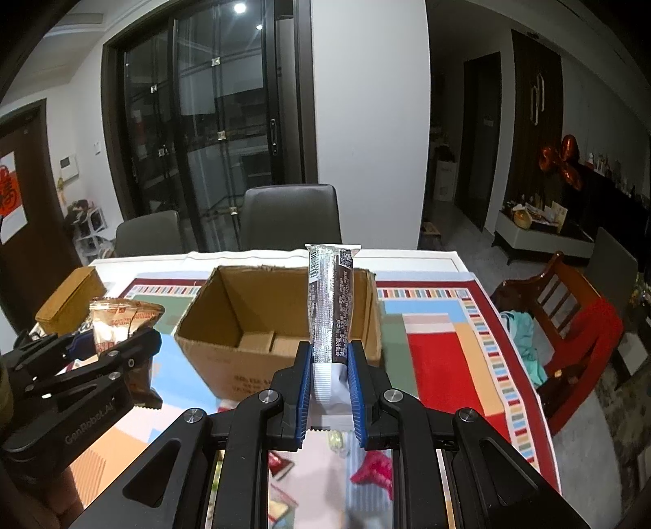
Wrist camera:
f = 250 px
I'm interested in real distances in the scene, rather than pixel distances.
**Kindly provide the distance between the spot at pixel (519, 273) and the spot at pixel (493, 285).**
43.3 centimetres

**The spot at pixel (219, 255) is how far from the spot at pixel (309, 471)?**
62.8 centimetres

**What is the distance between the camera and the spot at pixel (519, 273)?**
178.7 centimetres

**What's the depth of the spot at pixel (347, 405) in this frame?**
9.8 centimetres

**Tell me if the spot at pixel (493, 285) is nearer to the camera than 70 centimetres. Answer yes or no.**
No

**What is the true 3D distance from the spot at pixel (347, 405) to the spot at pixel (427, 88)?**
141.3 centimetres

